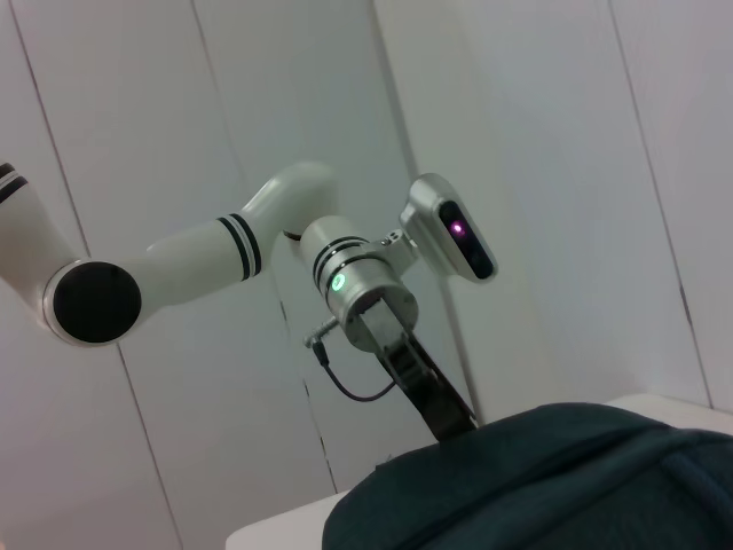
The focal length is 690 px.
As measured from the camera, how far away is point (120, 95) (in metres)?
1.552

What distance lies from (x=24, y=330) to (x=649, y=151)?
4.605 ft

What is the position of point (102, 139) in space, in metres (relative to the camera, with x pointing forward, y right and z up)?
(1.563, -0.607, 0.308)

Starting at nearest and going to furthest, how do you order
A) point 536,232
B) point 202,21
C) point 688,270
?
point 688,270, point 536,232, point 202,21

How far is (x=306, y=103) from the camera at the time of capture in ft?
5.147

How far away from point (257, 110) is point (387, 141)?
11.90 inches

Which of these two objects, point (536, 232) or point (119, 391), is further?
point (119, 391)

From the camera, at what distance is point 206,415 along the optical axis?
1.662 m

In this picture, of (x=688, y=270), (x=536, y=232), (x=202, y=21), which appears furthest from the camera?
(x=202, y=21)

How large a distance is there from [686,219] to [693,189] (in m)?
0.037

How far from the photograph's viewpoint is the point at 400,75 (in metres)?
1.477

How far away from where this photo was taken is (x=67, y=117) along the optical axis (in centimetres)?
155.5

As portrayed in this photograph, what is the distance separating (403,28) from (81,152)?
0.766 m

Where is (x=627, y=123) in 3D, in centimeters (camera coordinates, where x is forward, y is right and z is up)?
(79.8, 28.9, 17.6)

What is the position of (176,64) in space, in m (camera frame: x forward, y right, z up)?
(1.546, -0.436, 0.470)

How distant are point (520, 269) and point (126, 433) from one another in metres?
1.025

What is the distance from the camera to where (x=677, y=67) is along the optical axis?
0.693m

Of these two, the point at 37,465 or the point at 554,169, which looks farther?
the point at 37,465

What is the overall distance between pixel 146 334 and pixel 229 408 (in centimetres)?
26.3

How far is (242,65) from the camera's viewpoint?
1.549 metres

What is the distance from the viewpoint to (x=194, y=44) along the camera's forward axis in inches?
60.62

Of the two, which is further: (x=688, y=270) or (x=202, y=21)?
(x=202, y=21)

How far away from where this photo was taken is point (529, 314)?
1205 mm
